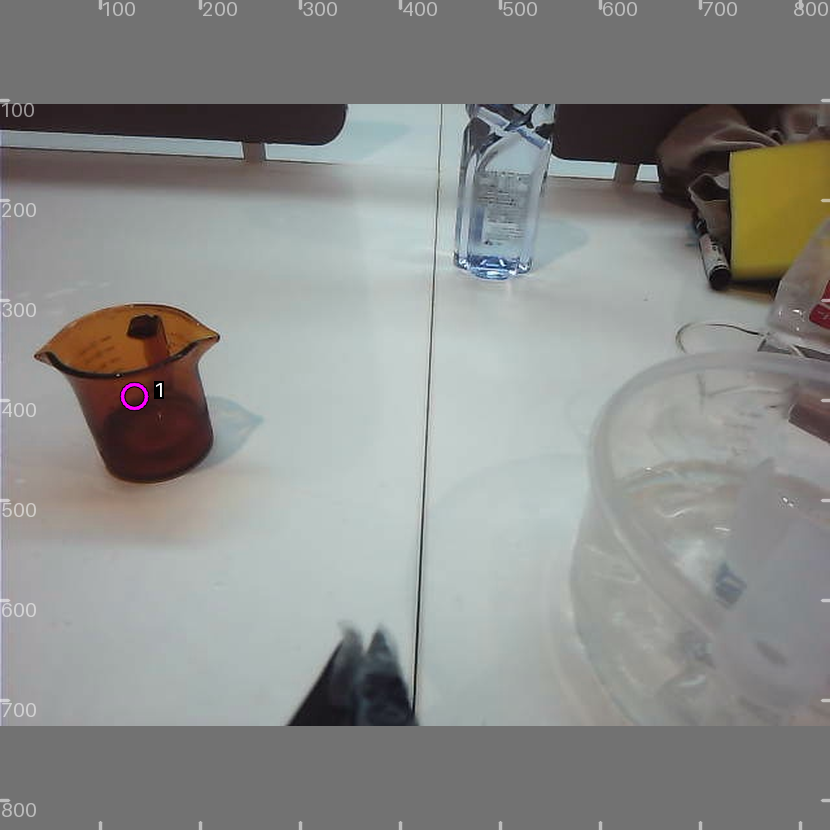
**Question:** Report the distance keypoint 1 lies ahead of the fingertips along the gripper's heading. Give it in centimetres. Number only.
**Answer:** 14.4

